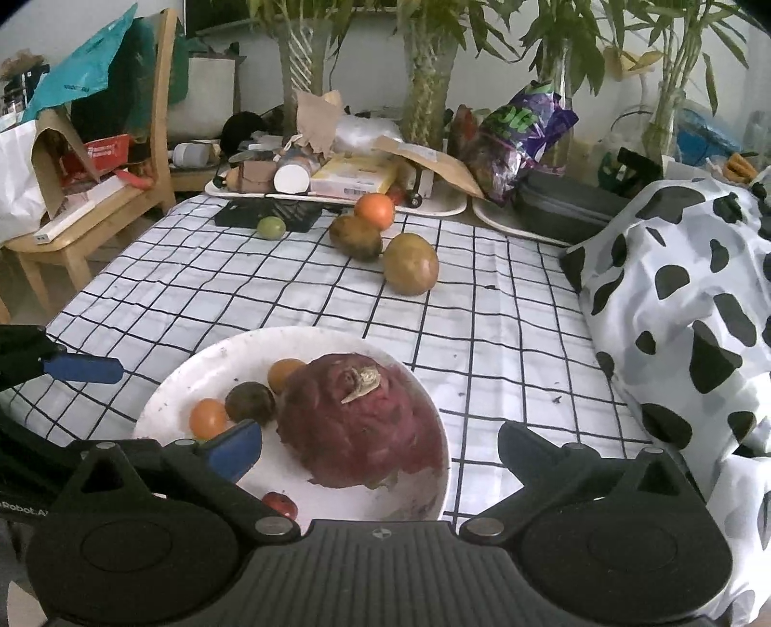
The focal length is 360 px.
Is the width of the brown fruit seen at (410, 262) above 9 centimetres?
nope
